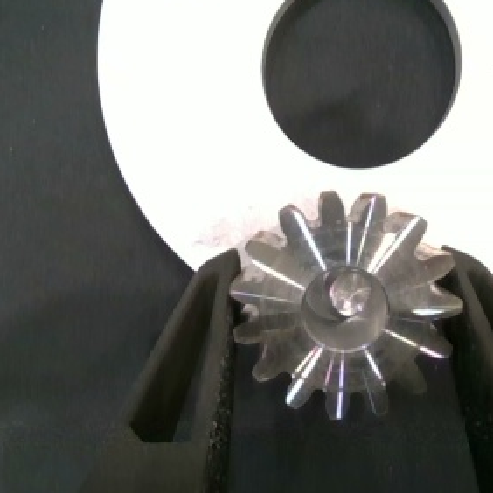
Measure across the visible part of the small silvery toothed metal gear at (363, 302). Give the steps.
Physical size ≈ 3.9 cm
Opposite edges: (245, 312), (454, 296)
Size in pixels = √((454 - 245)² + (312 - 296)²) = 210 px
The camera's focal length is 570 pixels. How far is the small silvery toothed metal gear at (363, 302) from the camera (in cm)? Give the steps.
Distance = focal length · physical size / size in pixels = 570 · 3.9 / 210 = 10.6 cm
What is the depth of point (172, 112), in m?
0.147
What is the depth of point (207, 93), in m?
0.145
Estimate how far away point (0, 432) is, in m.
0.179
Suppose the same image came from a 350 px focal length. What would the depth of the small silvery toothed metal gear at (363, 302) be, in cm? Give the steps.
Distance = focal length · physical size / size in pixels = 350 · 3.9 / 210 = 6.5 cm
